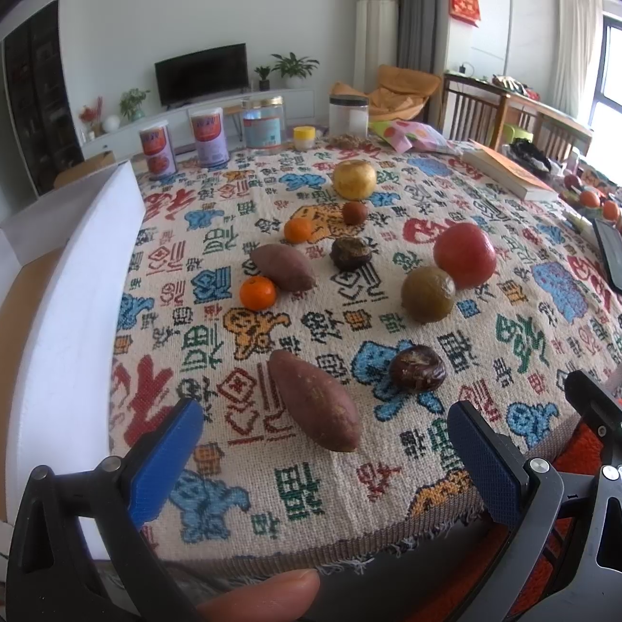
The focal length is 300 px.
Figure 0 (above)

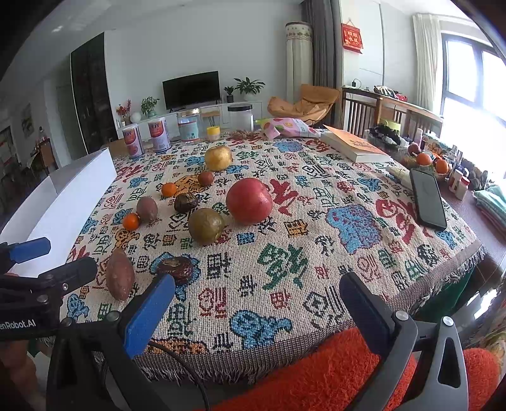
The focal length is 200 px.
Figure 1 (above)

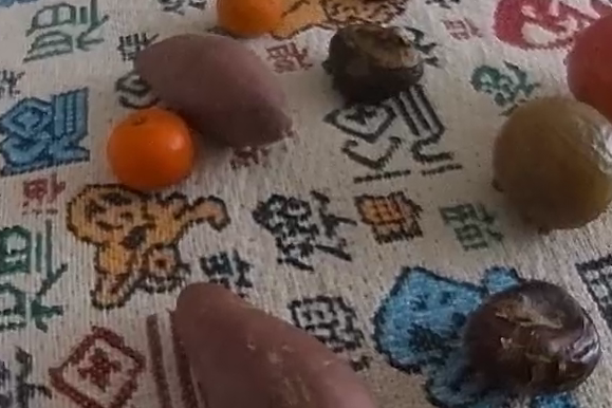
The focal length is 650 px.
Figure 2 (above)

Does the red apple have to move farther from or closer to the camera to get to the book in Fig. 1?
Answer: farther
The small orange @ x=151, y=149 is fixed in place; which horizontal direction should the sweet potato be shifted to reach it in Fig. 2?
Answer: left
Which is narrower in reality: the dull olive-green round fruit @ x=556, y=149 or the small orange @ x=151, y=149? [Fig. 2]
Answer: the small orange
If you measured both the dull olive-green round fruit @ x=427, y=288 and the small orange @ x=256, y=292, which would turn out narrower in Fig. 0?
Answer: the small orange
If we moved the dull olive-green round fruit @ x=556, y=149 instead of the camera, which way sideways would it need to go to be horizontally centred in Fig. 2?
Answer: left
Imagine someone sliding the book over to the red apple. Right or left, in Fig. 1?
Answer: left
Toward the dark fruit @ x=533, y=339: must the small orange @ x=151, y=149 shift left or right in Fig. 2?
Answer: right
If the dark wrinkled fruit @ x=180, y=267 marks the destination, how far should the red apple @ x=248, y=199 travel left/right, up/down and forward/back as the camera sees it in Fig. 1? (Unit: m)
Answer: 0.078 metres left; 0.082 metres down; 0.049 metres back
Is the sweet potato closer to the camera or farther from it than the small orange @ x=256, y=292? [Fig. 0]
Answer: closer
